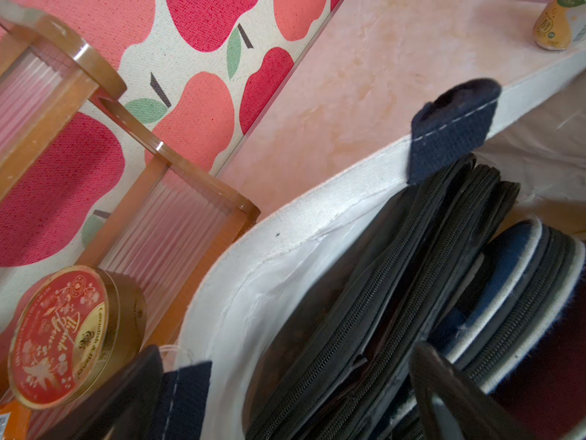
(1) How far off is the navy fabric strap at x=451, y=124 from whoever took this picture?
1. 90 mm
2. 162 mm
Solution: 1
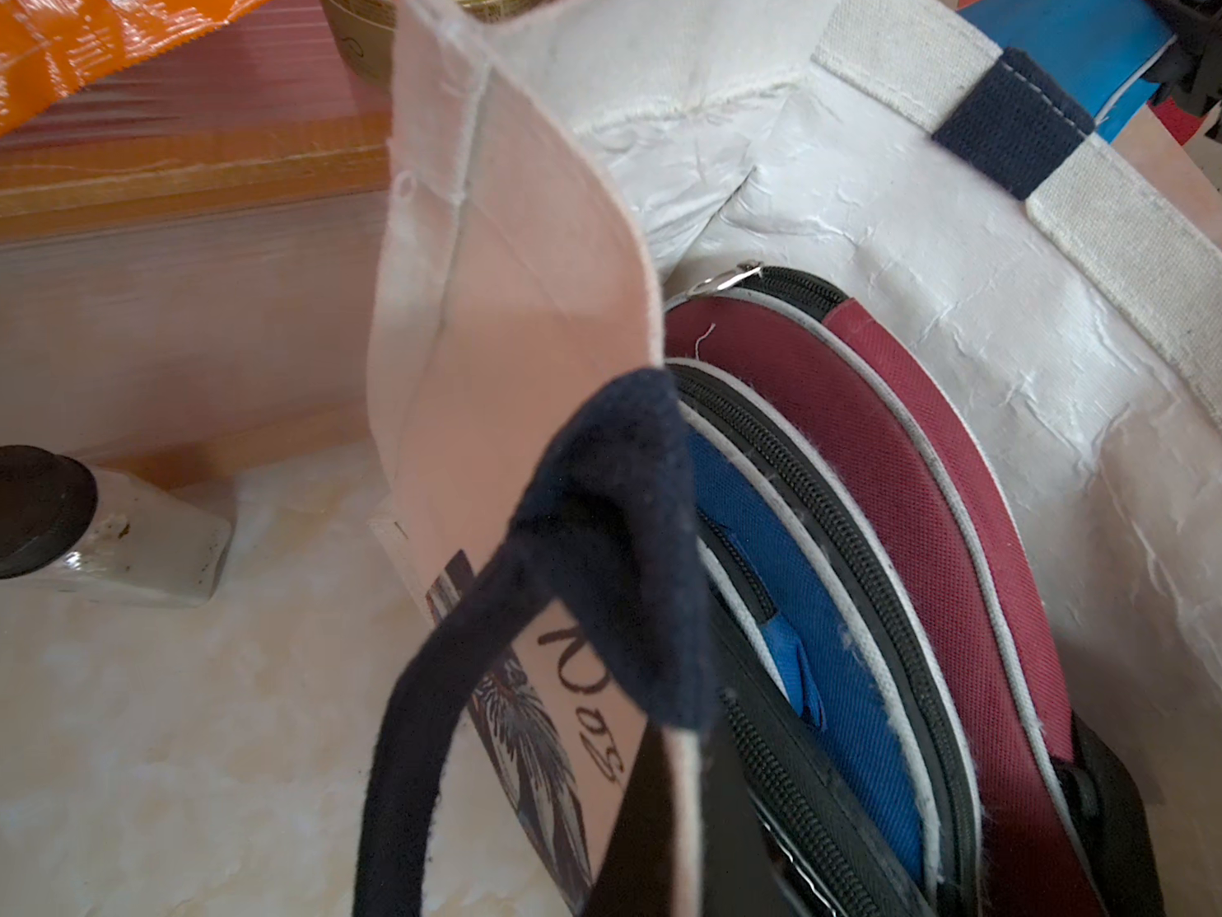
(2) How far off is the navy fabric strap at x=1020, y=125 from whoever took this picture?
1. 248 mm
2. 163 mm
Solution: 2
